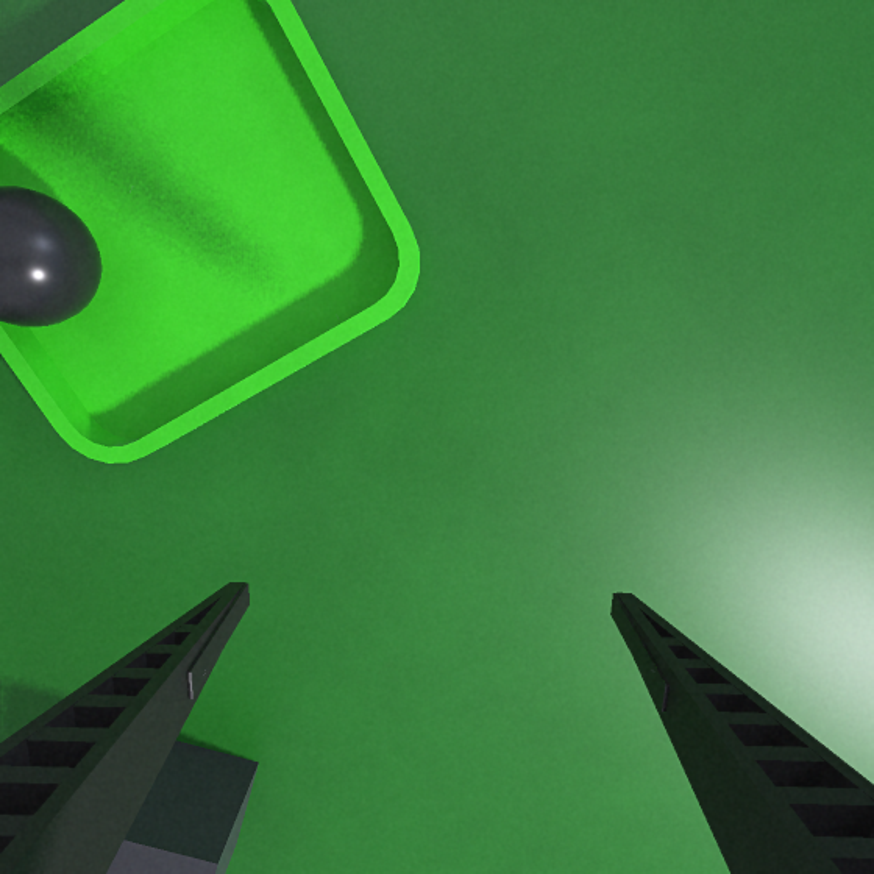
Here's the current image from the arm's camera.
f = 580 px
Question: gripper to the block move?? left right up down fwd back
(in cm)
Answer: 8.8 left; 12.1 down; 5.9 forward

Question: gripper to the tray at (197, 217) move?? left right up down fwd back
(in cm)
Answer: 7.6 left; 8.6 up; 8.8 forward

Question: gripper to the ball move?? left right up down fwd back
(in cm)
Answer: 10.6 left; 7.1 up; 5.5 forward

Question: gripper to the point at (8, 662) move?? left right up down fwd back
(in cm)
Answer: 16.9 left; 8.1 down; 9.1 forward

